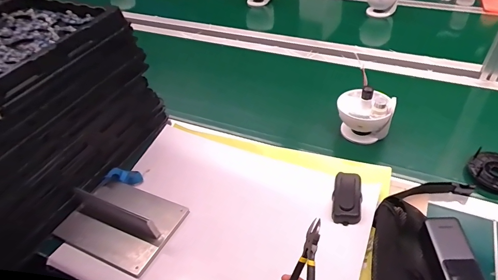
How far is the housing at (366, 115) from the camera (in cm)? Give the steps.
Endpoints: (336, 106), (396, 106)
Physical span ~ 13.1 cm
Span in pixels = 396 - 336 = 60 px
Focal length ~ 320 px
Depth = focal length * physical span / span in pixels = 320 * 13.1 / 60 = 69.9 cm
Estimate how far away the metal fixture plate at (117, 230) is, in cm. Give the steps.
Endpoints: (80, 191), (171, 236)
Physical span ~ 18.3 cm
Span in pixels = sqrt((171 - 80)**2 + (236 - 191)**2) = 102 px
Depth = focal length * physical span / span in pixels = 320 * 18.3 / 102 = 57.4 cm
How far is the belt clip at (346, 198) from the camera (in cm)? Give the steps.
Endpoints: (347, 172), (346, 225)
Physical span ~ 9.8 cm
Span in pixels = sqrt((347 - 346)**2 + (225 - 172)**2) = 53 px
Depth = focal length * physical span / span in pixels = 320 * 9.8 / 53 = 59.2 cm
